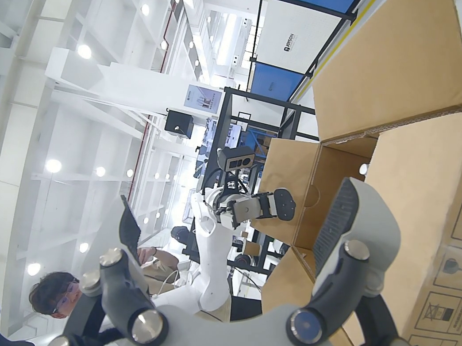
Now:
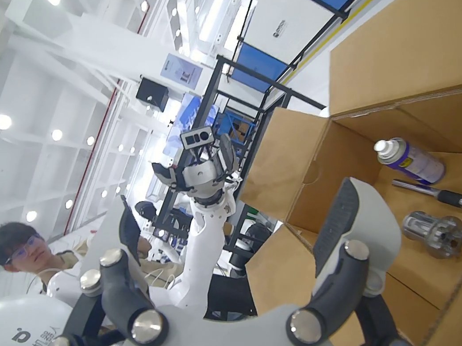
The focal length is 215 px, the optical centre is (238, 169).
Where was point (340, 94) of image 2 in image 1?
[324, 123]
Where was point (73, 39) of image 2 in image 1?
[106, 86]
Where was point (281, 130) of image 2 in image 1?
[279, 158]
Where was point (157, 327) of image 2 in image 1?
on the gripper
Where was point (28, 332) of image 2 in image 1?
out of view
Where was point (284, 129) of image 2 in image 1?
[282, 157]
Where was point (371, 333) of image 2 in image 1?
on the gripper
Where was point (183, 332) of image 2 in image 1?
on the gripper
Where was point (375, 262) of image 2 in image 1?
on the gripper
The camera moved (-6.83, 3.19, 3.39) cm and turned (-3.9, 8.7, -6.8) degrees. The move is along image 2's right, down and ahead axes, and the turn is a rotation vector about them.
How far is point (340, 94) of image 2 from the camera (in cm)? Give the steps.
Match in image 1: (324, 123)
Lens distortion: small
With the camera's turn undone = (324, 123) rotated by (3.9, -8.7, 6.8) degrees = (295, 118)
Disparity in x = 295 - 340 = -45 px
Pixels from centre = 295 - 238 = 57 px
Depth = (focal length * move right - pixels from centre * move ahead) / disparity = (215 * (-6.83) - 57 * 3.39) / (-45) = (-1468.45 - 193.23) / (-45) = -1661.68 / (-45) = 36.9 cm
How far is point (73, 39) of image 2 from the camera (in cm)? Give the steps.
Match in image 1: (106, 86)
Lens distortion: too large to triangulate
Depth by eye ~ 295.2 cm
